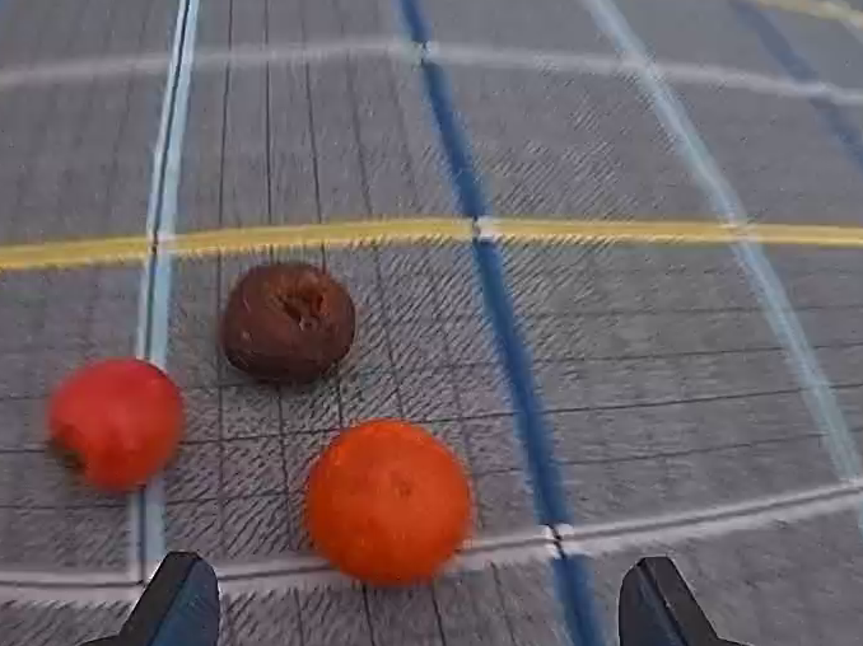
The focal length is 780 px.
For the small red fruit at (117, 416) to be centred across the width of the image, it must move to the right.
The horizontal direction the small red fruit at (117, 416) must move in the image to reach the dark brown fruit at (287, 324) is right.
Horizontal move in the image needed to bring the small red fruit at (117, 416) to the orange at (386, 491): right.
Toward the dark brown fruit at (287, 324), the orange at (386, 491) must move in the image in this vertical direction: up.
